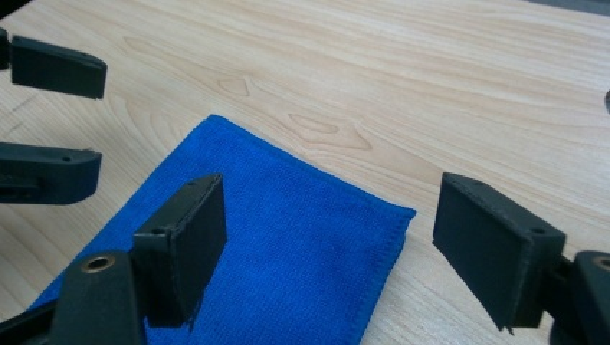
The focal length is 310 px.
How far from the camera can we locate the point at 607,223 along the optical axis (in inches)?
6.14

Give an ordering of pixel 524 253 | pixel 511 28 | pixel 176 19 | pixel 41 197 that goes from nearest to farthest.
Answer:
pixel 524 253, pixel 41 197, pixel 511 28, pixel 176 19

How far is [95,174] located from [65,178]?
0.038ft

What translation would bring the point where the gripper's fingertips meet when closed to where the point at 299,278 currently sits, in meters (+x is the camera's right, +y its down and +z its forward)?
(-0.011, 0.046, 0.042)

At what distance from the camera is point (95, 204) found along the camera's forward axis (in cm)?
19.6

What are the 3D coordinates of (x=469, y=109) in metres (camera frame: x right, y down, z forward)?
(0.107, -0.040, 0.202)

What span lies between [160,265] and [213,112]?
0.576 feet

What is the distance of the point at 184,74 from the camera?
25.2cm

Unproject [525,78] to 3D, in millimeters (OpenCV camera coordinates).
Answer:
(150, -64, 210)

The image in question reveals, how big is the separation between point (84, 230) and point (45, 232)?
2.6 centimetres

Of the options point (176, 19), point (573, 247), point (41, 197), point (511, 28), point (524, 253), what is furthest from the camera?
point (176, 19)

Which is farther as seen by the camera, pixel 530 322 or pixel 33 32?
pixel 33 32

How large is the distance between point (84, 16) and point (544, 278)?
0.415 m

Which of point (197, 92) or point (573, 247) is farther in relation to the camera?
point (197, 92)

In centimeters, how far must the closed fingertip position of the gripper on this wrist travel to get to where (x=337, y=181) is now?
6.6

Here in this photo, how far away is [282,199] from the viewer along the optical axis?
0.581 ft

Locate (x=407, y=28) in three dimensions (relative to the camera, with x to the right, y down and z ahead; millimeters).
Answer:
(83, -116, 251)

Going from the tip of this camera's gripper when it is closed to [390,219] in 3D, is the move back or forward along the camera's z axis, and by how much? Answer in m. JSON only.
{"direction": "forward", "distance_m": 0.049}

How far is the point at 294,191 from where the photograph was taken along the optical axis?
17.8cm

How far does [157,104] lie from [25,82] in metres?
0.081

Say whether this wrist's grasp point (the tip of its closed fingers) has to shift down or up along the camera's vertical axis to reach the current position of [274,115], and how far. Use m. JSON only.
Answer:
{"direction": "up", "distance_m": 0.046}

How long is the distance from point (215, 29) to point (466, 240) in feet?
0.900

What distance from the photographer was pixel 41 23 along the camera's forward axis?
31.9 cm

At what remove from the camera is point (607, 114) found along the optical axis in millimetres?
189

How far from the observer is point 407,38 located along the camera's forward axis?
0.803ft

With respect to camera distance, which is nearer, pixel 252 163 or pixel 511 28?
pixel 252 163

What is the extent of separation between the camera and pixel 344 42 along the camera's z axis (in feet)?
0.822
